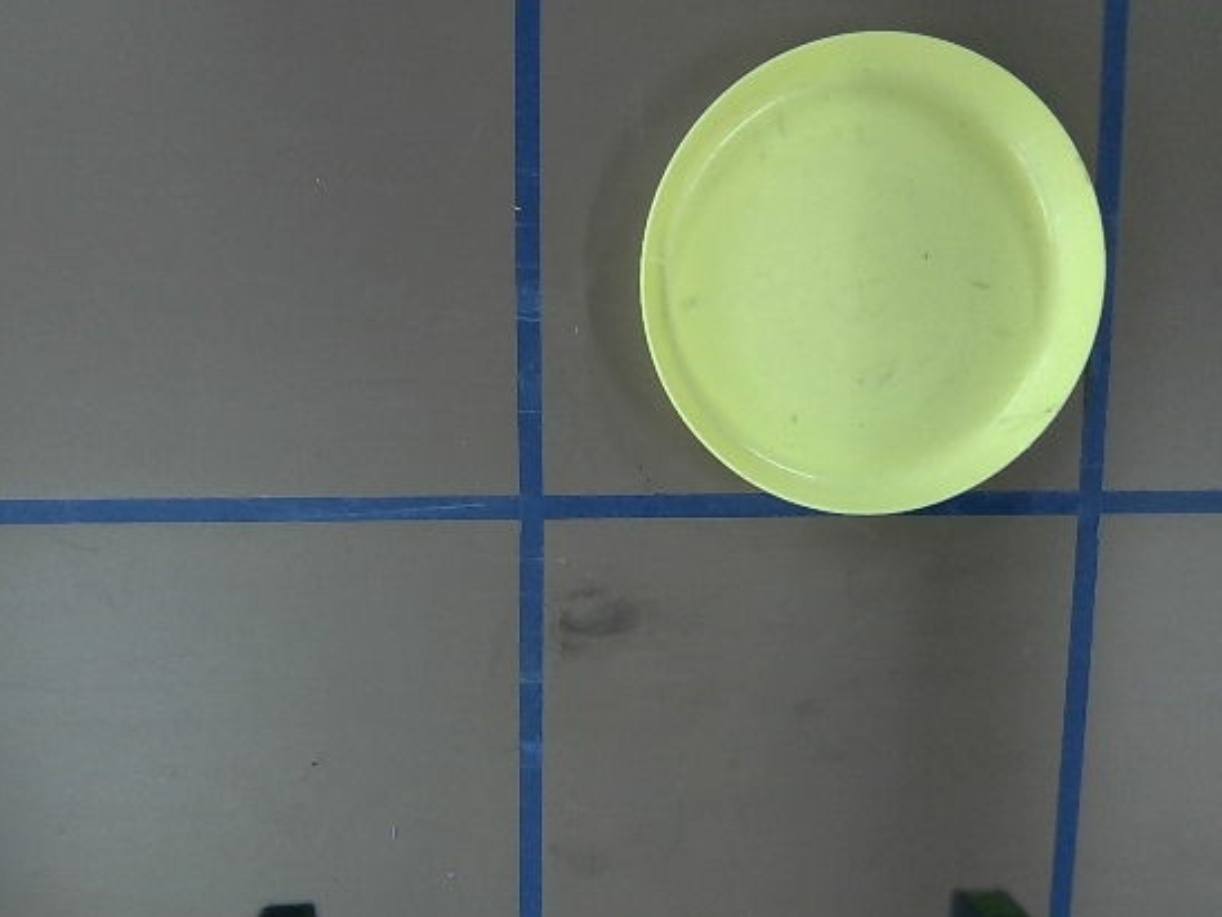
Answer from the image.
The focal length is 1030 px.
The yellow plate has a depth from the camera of 418 millimeters.
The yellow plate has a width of 186 millimeters.
